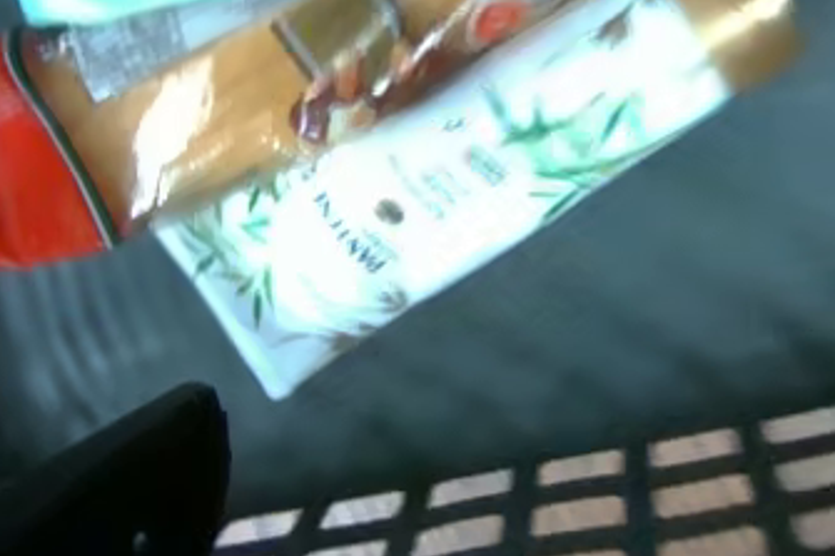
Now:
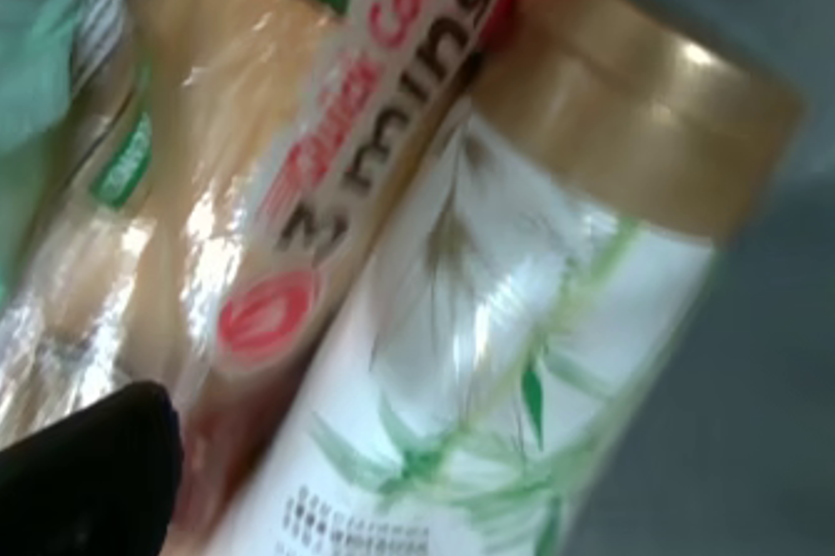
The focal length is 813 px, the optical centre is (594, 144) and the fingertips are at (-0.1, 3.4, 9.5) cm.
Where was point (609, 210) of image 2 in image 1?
[703, 50]
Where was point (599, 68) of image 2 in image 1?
out of view
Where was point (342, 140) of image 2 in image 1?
out of view
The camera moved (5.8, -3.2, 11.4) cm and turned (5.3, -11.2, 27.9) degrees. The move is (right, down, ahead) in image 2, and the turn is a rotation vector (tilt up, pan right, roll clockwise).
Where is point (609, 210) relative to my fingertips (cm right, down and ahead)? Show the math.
In image 1: (703, 50)
Lens distortion: small
Without the rotation = (703, 50) rotated by (-5.3, 11.2, -27.9) degrees = (822, 41)
Disparity in x = 822 − 609 = 213 px
Pixels from centre = 822 − 594 = 228 px
Depth = (focal length × move right − pixels from centre × move ahead) / disparity = (813 × 5.8 − 228 × 11.4) / 213 = (4715.4 − 2599.2) / 213 = 2116.2 / 213 = 9.9 cm
Right of the camera = (x − centre x) × depth / focal length = (609 − 594) × 9.9 / 813 = 0.2 cm
Down from the camera = (y − centre y) × depth / focal length = (210 − 144) × 9.9 / 813 = 0.8 cm
From the fingertips = (right, down, depth) − fingertips = (0.2, 0.8, 9.9) − (-0.1, 3.4, 9.5) = (0.3, -2.6, 0.4) cm
If I closed now, would that point be between the fingertips? no
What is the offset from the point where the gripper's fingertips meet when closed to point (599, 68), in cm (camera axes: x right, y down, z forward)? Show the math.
In image 1: out of view, so can't triangulate
Depth by eye ≈ 10.6 cm
Right of the camera = (x − centre x) × depth / focal length = (599 − 594) × 10.6 / 813 = 0.1 cm
Down from the camera = (y − centre y) × depth / focal length = (68 − 144) × 10.6 / 813 = -1.0 cm
From the fingertips = (right, down, depth) − fingertips = (0.1, -1.0, 10.6) − (-0.1, 3.4, 9.5) = (0.2, -4.4, 1.1) cm
If I closed now, would that point be between the fingertips? no
